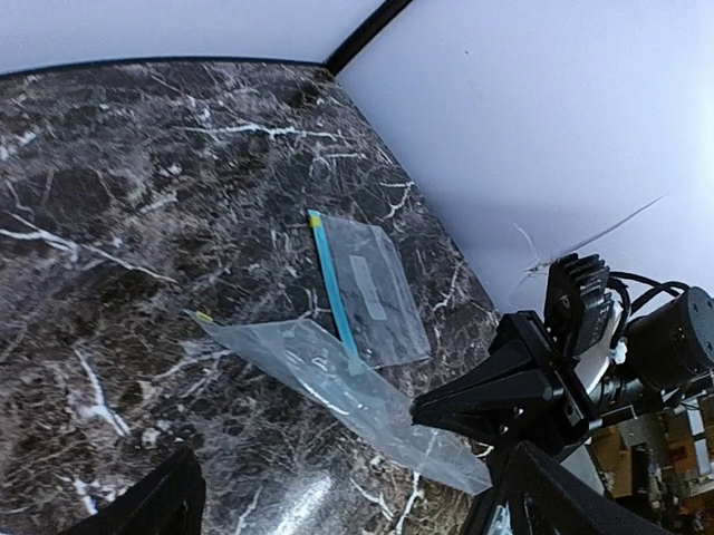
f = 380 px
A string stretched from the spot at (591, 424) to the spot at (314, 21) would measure 69.7 centimetres.
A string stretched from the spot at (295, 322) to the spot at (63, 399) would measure 22.0 centimetres.
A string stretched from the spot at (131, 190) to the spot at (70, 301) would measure 12.3 centimetres.
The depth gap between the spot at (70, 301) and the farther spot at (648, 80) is 22.8 centimetres.
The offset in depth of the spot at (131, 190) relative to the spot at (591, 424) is 13.2 centimetres.
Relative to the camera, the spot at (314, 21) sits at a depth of 58.3 centimetres.
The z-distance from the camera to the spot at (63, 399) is 20.4 centimetres.
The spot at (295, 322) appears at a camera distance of 36.3 centimetres.
